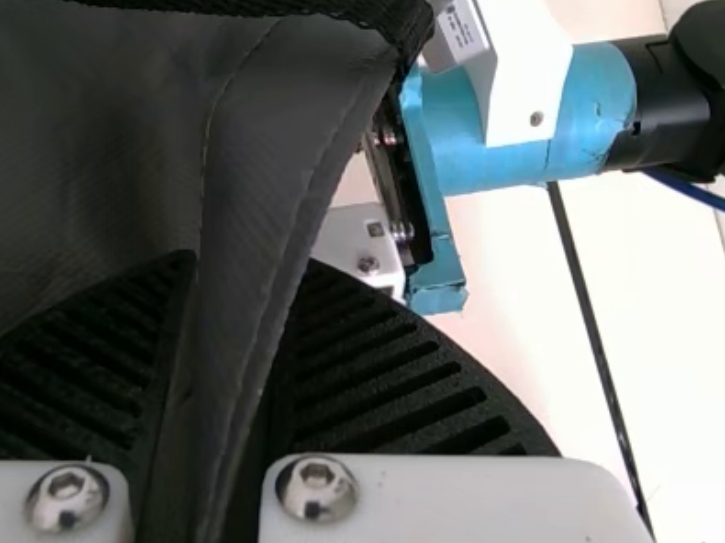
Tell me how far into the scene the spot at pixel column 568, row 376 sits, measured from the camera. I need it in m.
0.569 metres
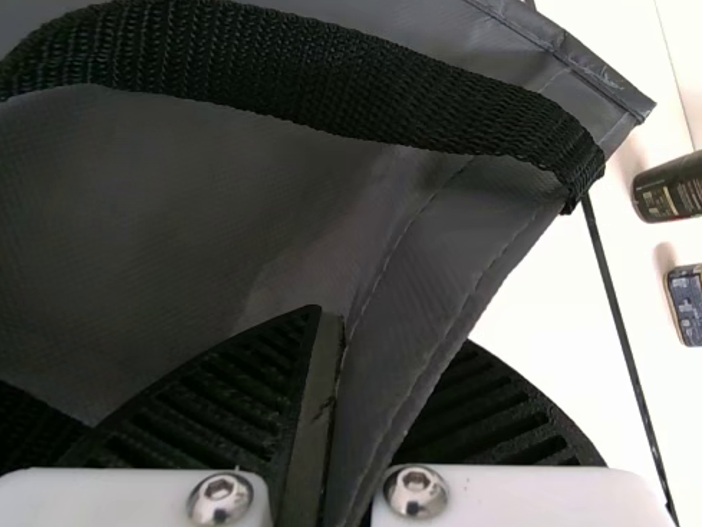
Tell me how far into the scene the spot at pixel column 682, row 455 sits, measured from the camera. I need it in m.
0.599 metres
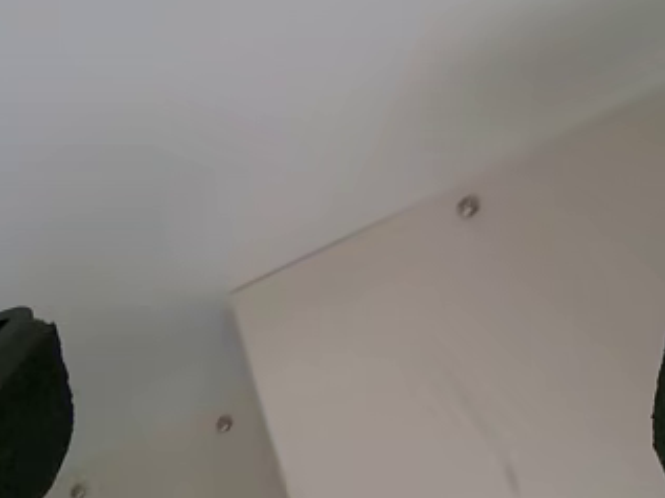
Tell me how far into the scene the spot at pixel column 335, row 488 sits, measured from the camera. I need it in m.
0.478 metres
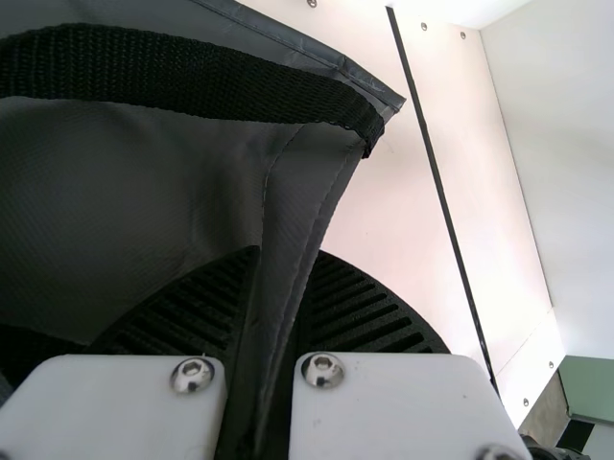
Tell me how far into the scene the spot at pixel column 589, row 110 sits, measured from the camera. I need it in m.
0.632 metres
